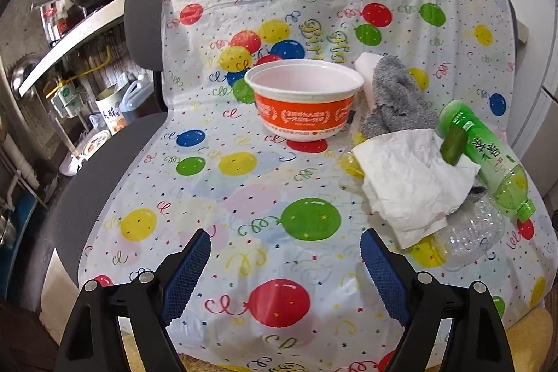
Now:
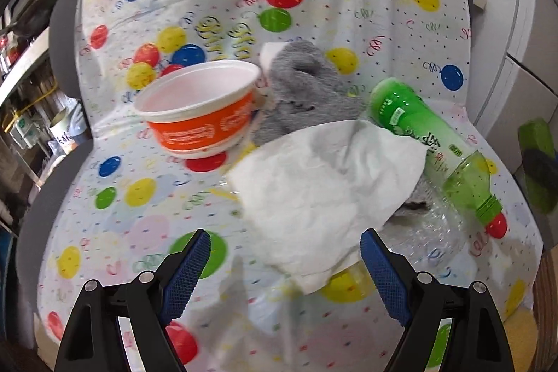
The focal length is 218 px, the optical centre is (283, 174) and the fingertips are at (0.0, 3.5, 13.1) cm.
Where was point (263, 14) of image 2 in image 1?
[359, 28]
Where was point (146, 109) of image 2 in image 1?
[265, 85]
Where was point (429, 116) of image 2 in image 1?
[488, 132]
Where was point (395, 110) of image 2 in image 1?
[465, 123]
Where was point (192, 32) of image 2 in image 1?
[296, 29]
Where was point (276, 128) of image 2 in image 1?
[379, 124]
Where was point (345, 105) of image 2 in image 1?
[427, 117]
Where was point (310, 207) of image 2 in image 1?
[412, 182]
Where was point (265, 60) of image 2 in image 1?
[363, 68]
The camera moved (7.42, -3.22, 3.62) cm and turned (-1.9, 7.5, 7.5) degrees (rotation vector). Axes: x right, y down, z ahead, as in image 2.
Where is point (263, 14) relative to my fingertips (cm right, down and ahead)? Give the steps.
Same point in image 1: (359, 28)
Lens distortion: too large to triangulate
Depth ≈ 22.3 cm
Right of the camera ≈ -2.5 cm
Down from the camera ≈ -20.5 cm
Offset = (right, down, depth) - fingertips = (-2.5, -20.5, 22.3) - (0.0, 3.5, 13.1) = (-2.5, -24.0, 9.2) cm
Would the fingertips close on that exact spot? no
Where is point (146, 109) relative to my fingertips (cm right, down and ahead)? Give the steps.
Same point in image 1: (265, 85)
Lens distortion: too large to triangulate
Depth ≈ 20.3 cm
Right of the camera ≈ -15.6 cm
Down from the camera ≈ -7.4 cm
Offset = (right, down, depth) - fingertips = (-15.6, -7.4, 20.3) - (0.0, 3.5, 13.1) = (-15.6, -10.9, 7.2) cm
Would the fingertips close on that exact spot? no
